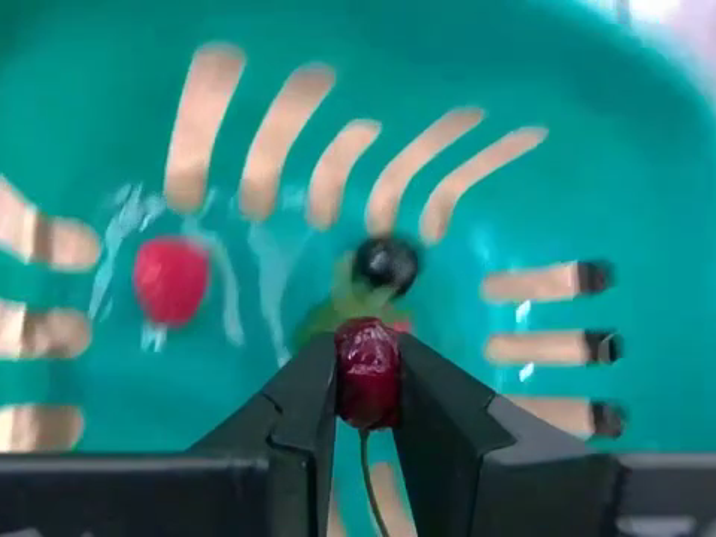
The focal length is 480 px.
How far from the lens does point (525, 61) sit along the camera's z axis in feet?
0.427

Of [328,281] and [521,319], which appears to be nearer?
[328,281]

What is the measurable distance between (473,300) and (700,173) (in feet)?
0.303

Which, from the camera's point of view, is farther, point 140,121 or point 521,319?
point 521,319

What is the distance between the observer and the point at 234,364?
16.3 cm

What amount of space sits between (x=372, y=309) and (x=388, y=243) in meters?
0.025

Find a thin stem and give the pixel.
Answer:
(364, 466)

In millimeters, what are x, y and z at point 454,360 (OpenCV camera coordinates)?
(40, 39, 207)

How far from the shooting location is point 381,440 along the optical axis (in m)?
0.184

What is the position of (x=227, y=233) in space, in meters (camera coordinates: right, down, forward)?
(-0.046, -0.012, 0.168)

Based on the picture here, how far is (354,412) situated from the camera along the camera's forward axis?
0.092 meters

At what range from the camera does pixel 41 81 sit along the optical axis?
0.090 metres

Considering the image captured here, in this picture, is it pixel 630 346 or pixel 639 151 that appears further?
pixel 630 346

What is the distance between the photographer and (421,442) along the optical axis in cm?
7.9

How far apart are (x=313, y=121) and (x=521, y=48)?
0.198 ft

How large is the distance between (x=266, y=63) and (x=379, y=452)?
13.9 cm

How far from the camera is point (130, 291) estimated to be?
151 millimetres

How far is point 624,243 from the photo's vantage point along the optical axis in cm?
17.9
